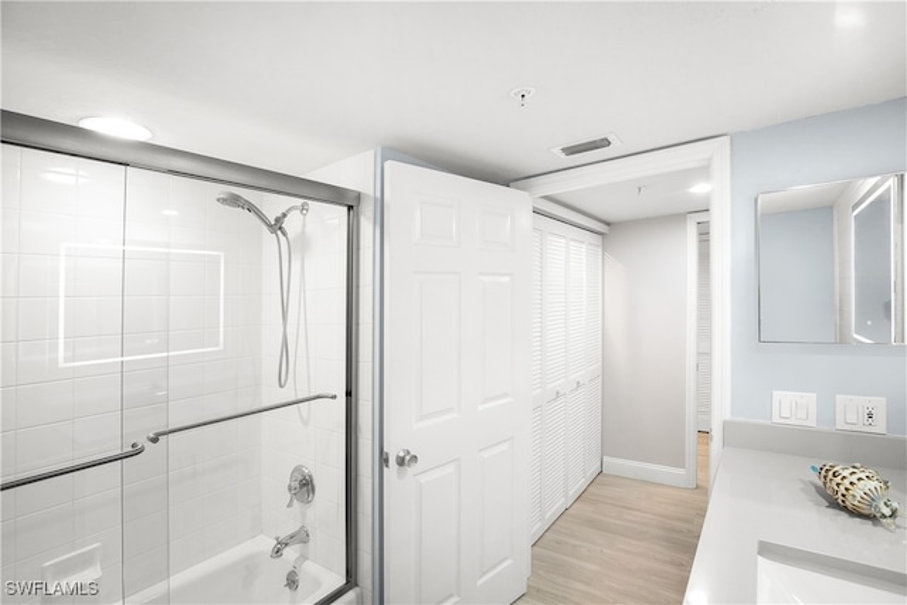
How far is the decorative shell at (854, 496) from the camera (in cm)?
115.5
